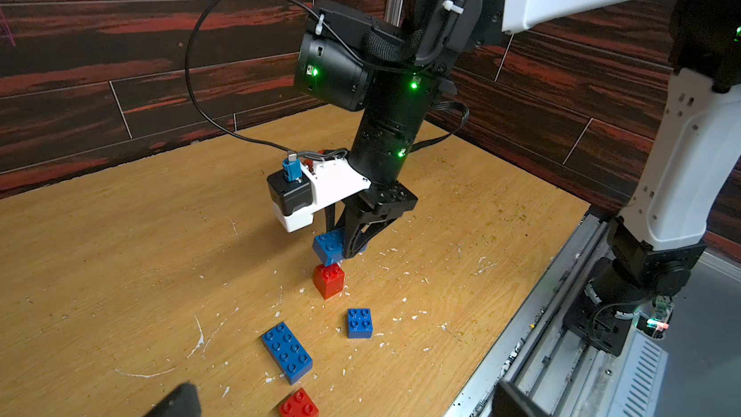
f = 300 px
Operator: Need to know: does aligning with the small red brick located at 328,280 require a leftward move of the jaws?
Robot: yep
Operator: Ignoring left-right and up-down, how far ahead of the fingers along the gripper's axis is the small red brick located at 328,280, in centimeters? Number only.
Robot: 27.8
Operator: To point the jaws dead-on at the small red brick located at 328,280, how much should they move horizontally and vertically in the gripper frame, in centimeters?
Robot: 1.4 to the left; 16.6 down
